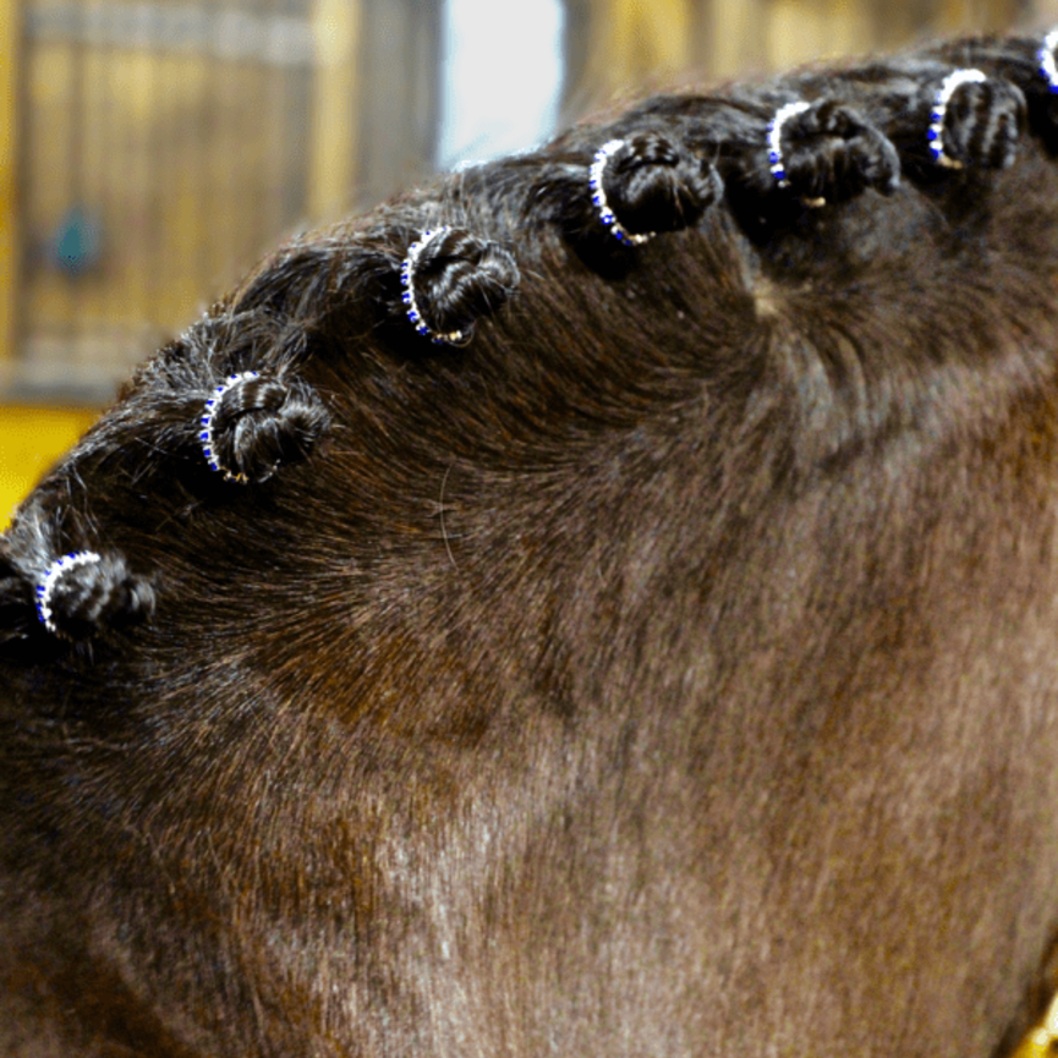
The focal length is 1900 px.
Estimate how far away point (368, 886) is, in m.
0.631
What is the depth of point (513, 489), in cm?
66.1
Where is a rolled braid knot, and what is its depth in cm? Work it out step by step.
Location: (829, 152)
Opposite edges: (768, 135), (899, 173)
Size in pixels = √((899 - 768)² + (173 - 135)²) = 136 px
Actual size ≈ 4.8 cm
Depth = focal length · actual size / size in pixels = 1900 · 4.8 / 136 = 67.1 cm
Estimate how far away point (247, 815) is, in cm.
62.9
